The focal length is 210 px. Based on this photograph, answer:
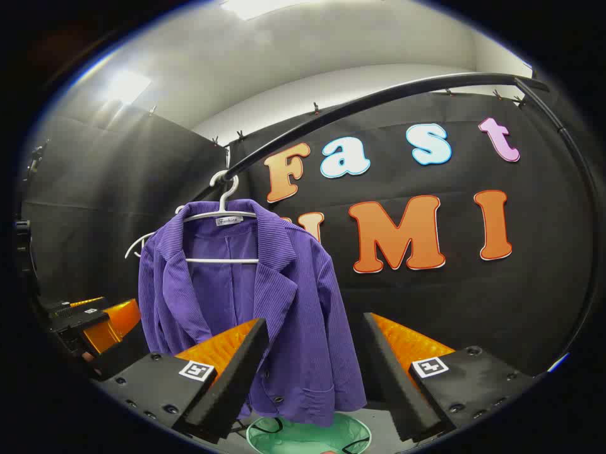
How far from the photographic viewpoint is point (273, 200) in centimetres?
111.6

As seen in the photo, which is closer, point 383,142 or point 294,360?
point 294,360

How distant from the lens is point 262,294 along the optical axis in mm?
327

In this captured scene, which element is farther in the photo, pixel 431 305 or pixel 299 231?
pixel 431 305

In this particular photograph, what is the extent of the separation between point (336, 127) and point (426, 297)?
1060mm

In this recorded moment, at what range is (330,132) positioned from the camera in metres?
1.010

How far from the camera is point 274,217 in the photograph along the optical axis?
0.377 metres

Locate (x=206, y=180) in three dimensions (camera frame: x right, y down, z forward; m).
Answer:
(-0.654, -0.358, 1.229)

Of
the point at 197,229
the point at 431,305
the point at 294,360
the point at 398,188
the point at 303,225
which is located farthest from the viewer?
the point at 303,225

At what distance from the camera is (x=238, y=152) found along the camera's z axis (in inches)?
55.65

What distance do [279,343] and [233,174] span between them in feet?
1.257

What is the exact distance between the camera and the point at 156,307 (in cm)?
33.1

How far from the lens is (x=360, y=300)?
77.7 centimetres

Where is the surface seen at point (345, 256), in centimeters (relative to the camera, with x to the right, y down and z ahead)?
(18.2, 14.2, 84.1)

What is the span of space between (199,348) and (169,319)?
345mm

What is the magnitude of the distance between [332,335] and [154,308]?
1.313 feet

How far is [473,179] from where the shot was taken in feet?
1.922
